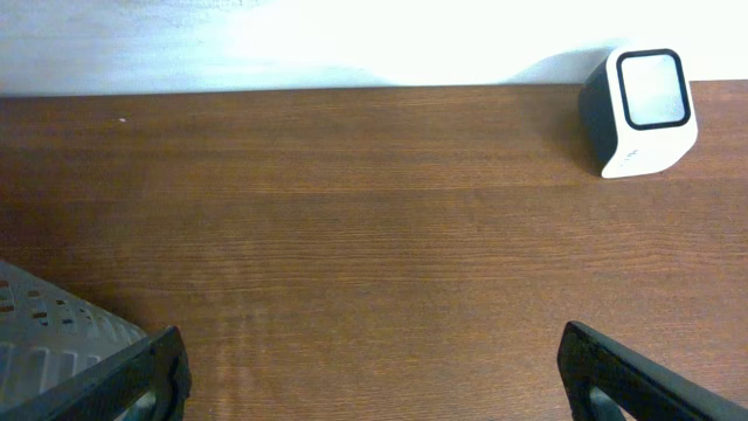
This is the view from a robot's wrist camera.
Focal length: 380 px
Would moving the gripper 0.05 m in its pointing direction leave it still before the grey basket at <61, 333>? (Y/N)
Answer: Y
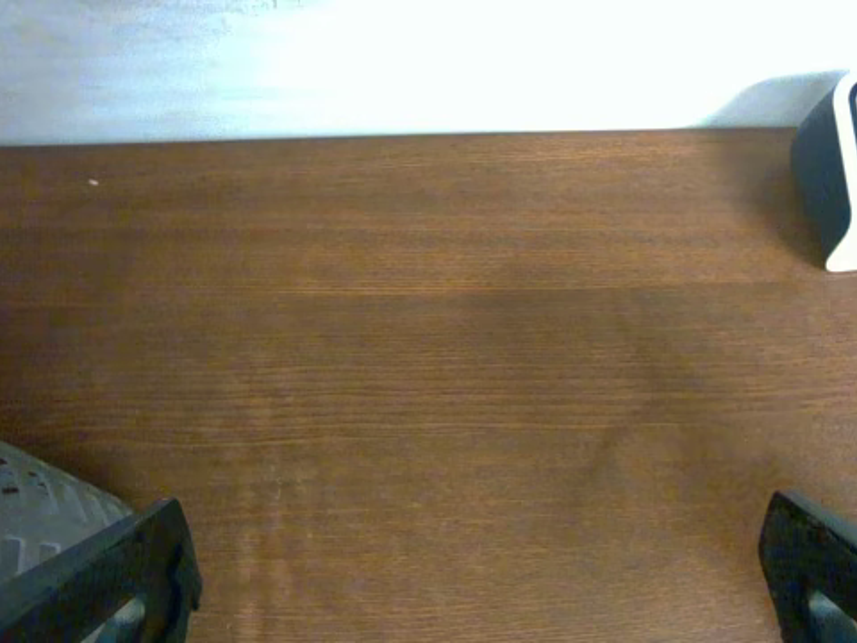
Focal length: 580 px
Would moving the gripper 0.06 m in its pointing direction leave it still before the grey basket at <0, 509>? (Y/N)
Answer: Y
